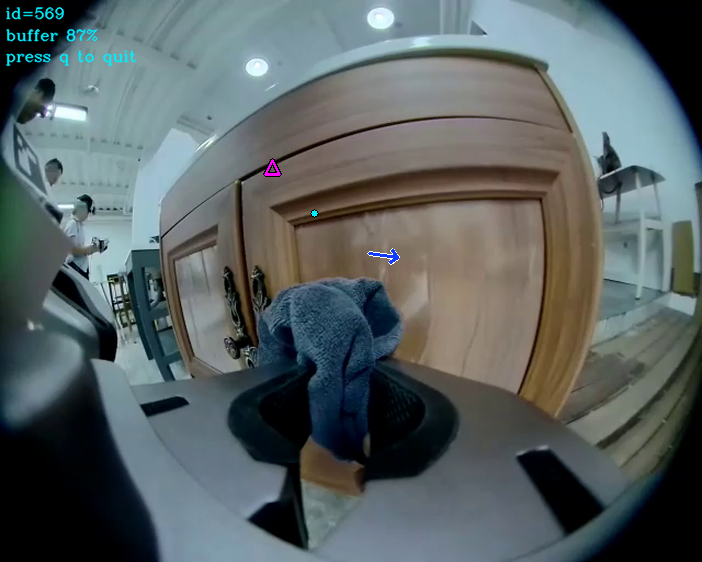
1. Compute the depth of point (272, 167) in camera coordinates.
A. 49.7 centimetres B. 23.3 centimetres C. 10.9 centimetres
C
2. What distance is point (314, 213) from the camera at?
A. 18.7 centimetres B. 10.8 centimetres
B
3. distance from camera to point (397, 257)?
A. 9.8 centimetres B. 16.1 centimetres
A
